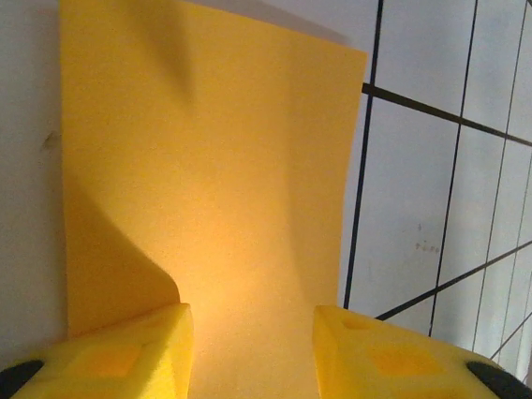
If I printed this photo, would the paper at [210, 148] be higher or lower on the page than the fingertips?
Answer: higher
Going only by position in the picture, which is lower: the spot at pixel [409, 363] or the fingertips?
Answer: the spot at pixel [409, 363]
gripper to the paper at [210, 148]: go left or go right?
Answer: left
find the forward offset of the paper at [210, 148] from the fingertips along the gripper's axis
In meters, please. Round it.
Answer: roughly 0.02 m
